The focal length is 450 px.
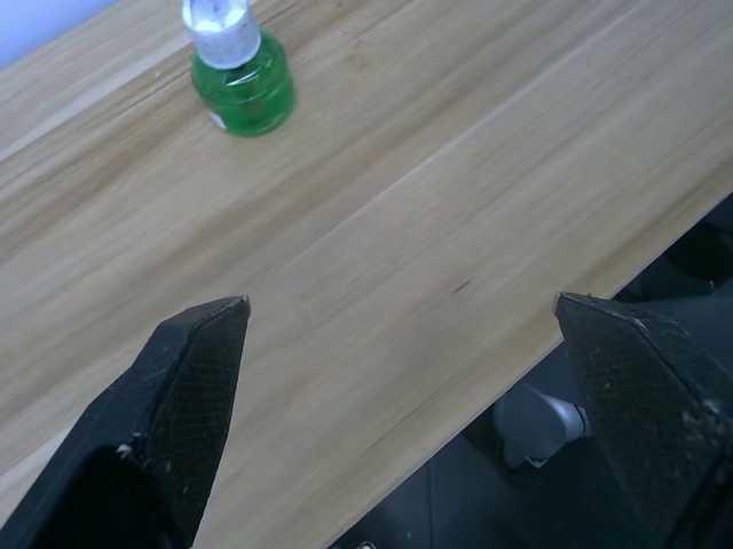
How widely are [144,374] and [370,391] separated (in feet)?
0.428

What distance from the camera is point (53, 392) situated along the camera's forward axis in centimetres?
19.1

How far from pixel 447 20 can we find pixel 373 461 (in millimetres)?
231

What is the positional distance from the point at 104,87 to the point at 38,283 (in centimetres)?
11.4

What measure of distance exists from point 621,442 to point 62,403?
21.0 centimetres

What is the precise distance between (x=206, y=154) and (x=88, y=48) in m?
0.105

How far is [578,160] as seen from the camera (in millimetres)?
216

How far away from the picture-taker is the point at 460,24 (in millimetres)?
247

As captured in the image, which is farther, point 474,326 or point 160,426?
point 474,326

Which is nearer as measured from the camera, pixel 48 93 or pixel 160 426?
pixel 160 426

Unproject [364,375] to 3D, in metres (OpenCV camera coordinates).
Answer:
(-0.001, 0.043, 0.189)

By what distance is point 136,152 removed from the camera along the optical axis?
9.00 inches

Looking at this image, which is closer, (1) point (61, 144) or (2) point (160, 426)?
(2) point (160, 426)

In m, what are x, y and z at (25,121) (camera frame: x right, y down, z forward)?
(-0.184, -0.082, 0.239)

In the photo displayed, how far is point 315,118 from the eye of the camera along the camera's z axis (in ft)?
0.755

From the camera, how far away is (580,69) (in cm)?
23.4

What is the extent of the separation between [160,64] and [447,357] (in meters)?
0.220

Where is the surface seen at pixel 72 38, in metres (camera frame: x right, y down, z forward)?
(-0.169, -0.135, 0.254)

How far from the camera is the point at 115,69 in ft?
0.816

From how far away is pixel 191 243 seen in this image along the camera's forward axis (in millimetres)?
210

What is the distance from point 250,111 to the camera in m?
0.205
